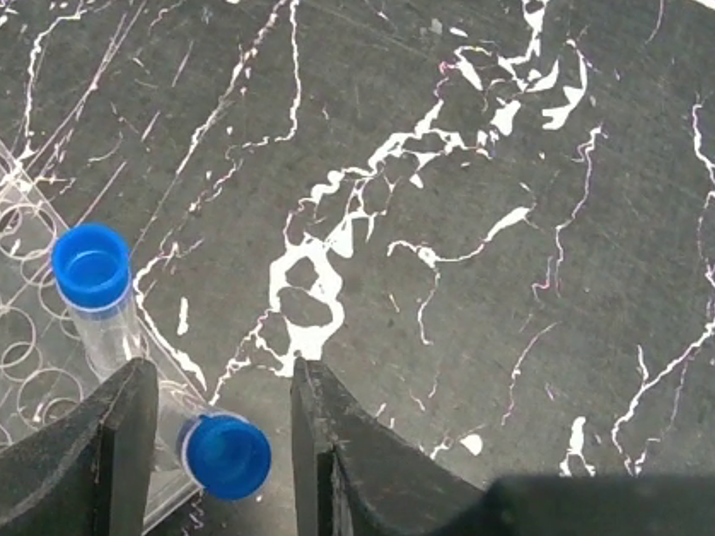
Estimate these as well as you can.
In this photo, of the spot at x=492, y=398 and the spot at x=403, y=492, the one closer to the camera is the spot at x=403, y=492.
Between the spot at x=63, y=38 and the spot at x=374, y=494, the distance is 203 mm.
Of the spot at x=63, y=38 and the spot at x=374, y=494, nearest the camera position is the spot at x=374, y=494.
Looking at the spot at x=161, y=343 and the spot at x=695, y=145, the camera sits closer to the spot at x=161, y=343.
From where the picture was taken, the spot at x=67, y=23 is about 230 mm away.
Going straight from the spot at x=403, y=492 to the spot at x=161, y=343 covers 137 mm.
